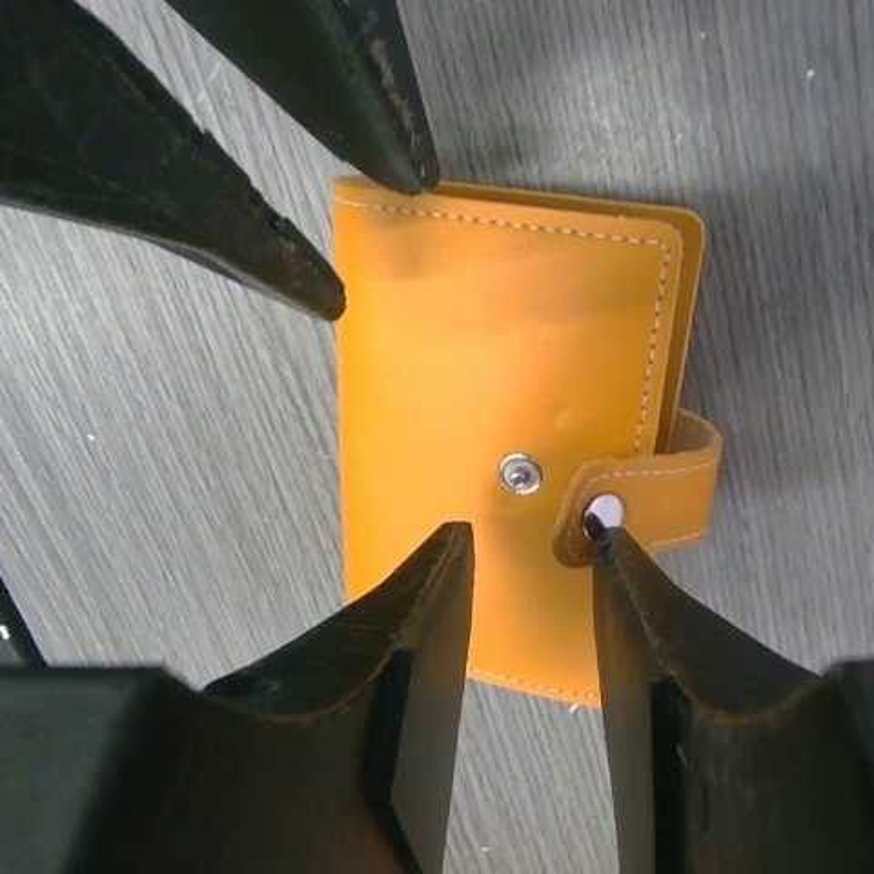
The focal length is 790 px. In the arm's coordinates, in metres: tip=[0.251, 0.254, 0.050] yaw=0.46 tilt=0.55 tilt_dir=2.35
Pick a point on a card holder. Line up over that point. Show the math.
Card holder: pixel (512, 328)
Where the gripper would land: (537, 521)
Gap right in the image ≈ -0.004 m
Gap up in the image ≈ 0.039 m
Image right, in the arm's axes = (cos(yaw), sin(yaw)) = (cos(0.46), sin(0.46)) = (0.896, 0.444)
Image up, in the arm's axes = (-sin(yaw), cos(yaw)) = (-0.444, 0.896)
Move = gap right × image right + gap up × image up = -0.004 × (0.896, 0.444) + 0.039 × (-0.444, 0.896) = (-0.021, 0.033) m
Goal = tip + move = (0.251, 0.254) + (-0.021, 0.033) = (0.230, 0.287) m
Distance to move = √((-0.021)² + 0.033²) = 0.039 m
Already lined up (within 0.02 m)? 0.039 ≥ 0.02, so no
